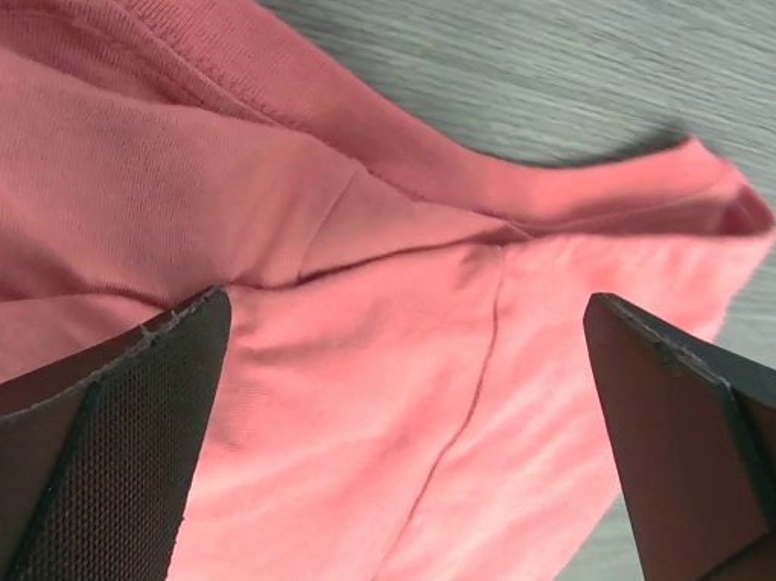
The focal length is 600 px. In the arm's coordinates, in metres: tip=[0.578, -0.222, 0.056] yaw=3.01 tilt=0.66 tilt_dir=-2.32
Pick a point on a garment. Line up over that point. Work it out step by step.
Garment: pixel (148, 145)
Going straight down, the gripper lands at: (372, 255)
Error right in the picture ≈ -0.055 m
Error up in the picture ≈ 0.037 m
Picture right, in the arm's axes = (cos(yaw), sin(yaw)) = (cos(3.01), sin(3.01)) = (-0.991, 0.131)
Picture up, in the arm's axes = (-sin(yaw), cos(yaw)) = (-0.131, -0.991)
Move = error right × picture right + error up × picture up = -0.055 × (-0.991, 0.131) + 0.037 × (-0.131, -0.991) = (0.050, -0.044) m
Target = tip + move = (0.578, -0.222) + (0.050, -0.044) = (0.628, -0.266) m
Length of the move = √(0.050² + (-0.044)²) = 0.067 m
Lined up before the move (within 0.02 m)? 0.067 ≥ 0.02, so no
